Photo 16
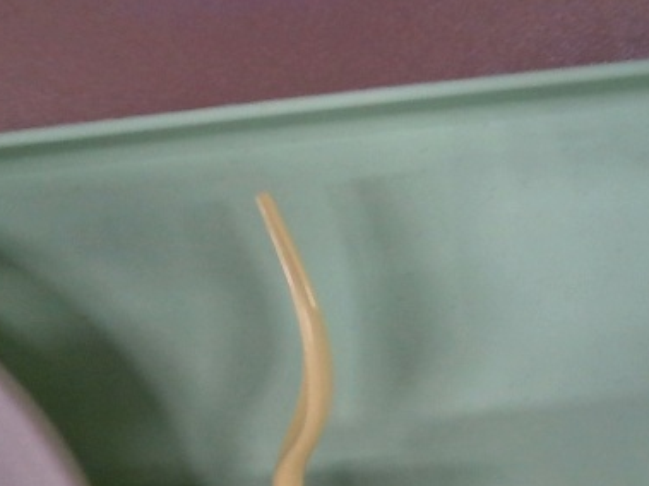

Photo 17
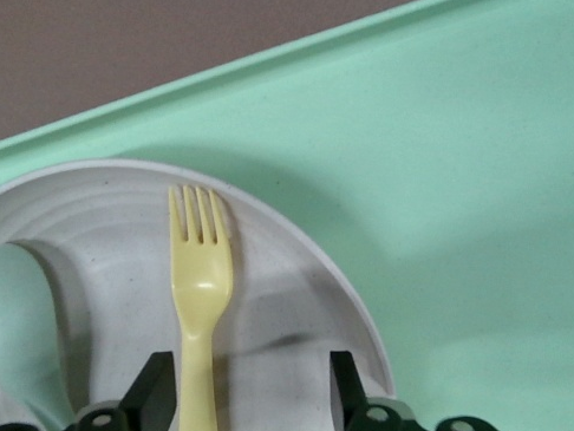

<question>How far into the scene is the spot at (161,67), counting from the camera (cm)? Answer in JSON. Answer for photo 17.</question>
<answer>{"answer_cm": 17.6}</answer>
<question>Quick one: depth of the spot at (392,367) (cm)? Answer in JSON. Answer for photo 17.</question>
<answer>{"answer_cm": 18.6}</answer>
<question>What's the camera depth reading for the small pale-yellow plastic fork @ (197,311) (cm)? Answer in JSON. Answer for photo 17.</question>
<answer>{"answer_cm": 17.0}</answer>
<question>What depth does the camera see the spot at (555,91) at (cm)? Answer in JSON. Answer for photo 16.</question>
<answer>{"answer_cm": 14.9}</answer>
